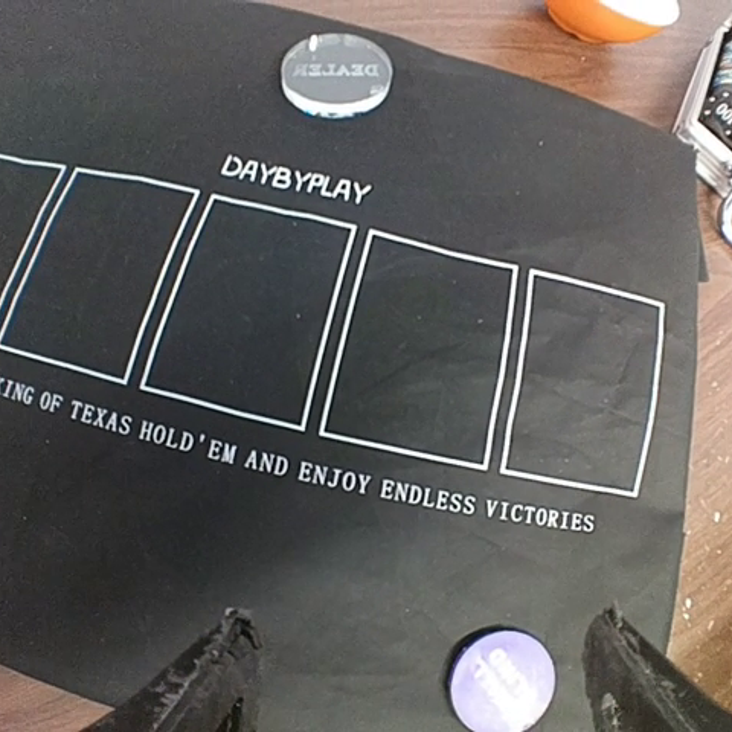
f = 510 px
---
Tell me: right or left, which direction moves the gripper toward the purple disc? right
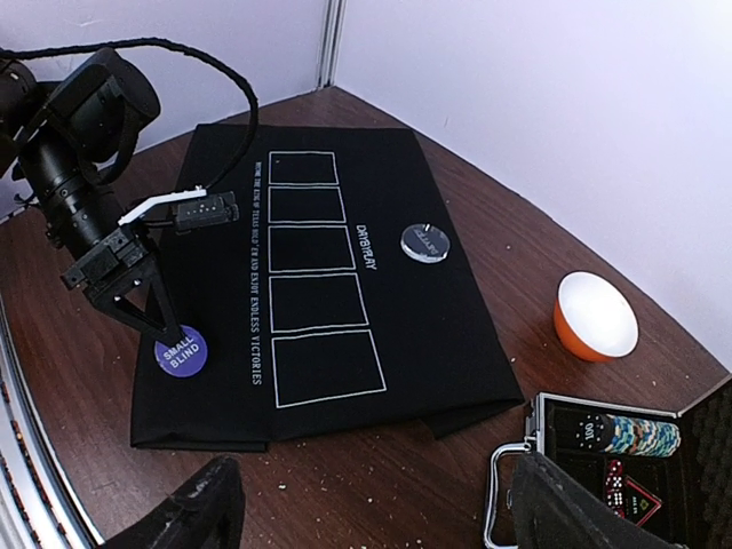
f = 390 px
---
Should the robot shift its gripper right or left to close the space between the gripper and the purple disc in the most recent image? left
